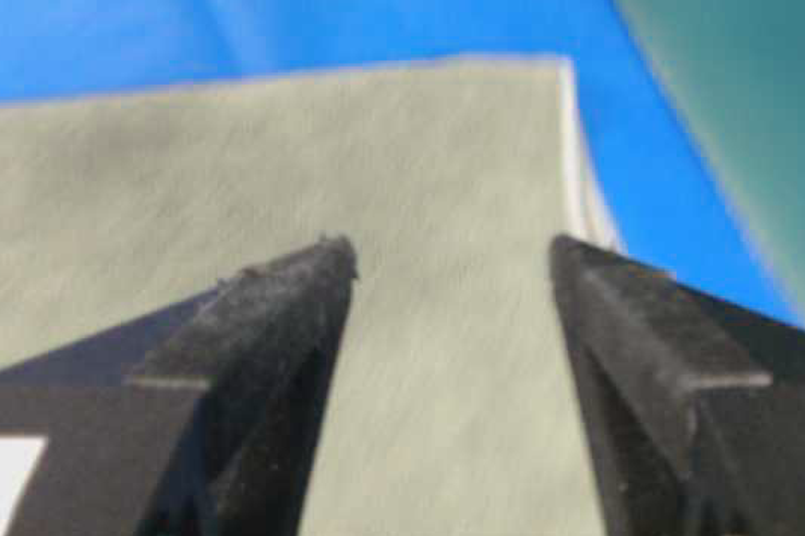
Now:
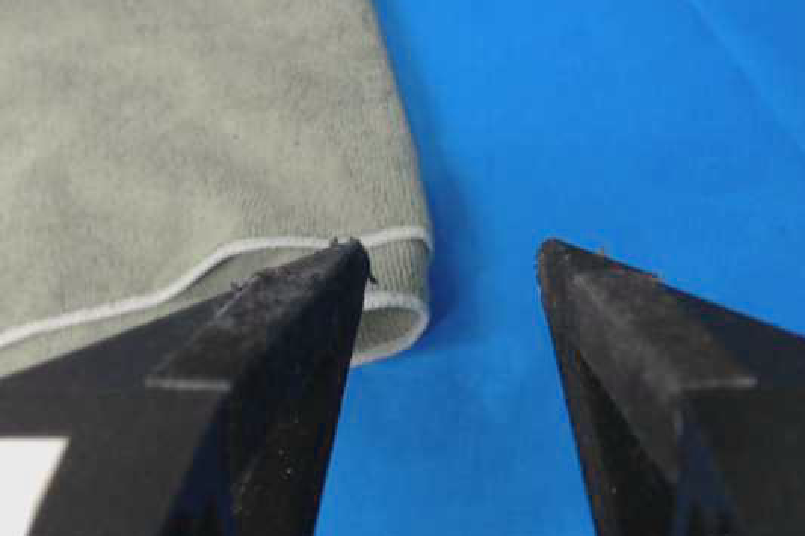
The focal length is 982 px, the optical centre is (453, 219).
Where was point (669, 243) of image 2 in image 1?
out of view
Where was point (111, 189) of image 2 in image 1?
out of view
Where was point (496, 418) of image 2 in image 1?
out of view
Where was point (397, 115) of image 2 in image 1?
out of view
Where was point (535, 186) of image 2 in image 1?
out of view
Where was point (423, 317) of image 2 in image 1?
out of view
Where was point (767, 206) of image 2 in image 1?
out of view
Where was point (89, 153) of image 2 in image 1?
out of view
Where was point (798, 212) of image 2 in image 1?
out of view
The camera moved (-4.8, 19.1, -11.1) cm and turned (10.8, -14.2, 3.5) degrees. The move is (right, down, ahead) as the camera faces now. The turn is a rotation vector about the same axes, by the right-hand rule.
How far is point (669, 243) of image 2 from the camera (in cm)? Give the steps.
Match in image 1: out of view, so can't triangulate
Depth ≈ 36.7 cm
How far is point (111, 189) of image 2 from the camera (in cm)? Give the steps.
Match in image 1: out of view, so can't triangulate
Depth ≈ 40.6 cm
